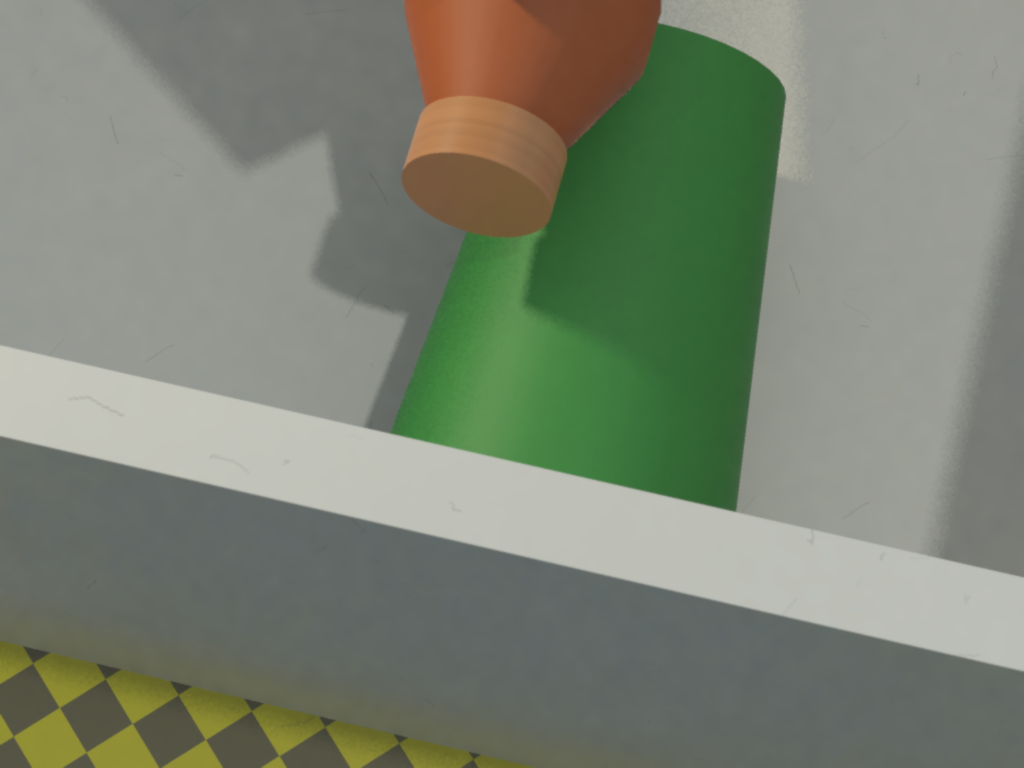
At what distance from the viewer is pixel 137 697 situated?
0.70m

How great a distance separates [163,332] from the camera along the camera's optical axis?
0.72m

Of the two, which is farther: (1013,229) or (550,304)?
(1013,229)

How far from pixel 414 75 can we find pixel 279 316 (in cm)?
6.4

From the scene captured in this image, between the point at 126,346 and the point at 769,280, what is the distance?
14.4cm

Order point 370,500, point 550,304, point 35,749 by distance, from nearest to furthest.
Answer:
point 370,500 < point 550,304 < point 35,749

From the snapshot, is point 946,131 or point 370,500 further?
point 946,131

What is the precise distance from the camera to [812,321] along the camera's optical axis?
71.6 centimetres

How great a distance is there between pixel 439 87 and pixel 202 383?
0.400 feet

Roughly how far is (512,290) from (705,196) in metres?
0.04

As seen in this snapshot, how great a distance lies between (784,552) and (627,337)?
0.543ft

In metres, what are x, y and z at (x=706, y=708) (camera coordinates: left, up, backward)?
(-0.034, -0.057, -0.572)

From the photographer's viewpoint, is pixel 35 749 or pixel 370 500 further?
pixel 35 749

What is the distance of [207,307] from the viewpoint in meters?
0.72

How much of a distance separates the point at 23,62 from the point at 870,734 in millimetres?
286

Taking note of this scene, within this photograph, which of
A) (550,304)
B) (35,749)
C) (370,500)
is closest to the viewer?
(370,500)

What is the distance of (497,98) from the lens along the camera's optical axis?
2.033 ft

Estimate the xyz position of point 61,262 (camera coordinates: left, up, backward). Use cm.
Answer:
(10.1, 2.7, -72.8)

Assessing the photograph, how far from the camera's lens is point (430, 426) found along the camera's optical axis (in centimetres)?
64.6

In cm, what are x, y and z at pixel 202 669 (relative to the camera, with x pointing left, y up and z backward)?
(6.5, -6.0, -67.6)

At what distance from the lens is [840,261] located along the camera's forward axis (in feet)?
2.36

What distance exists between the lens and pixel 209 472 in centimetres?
48.9

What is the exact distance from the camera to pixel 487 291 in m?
0.65
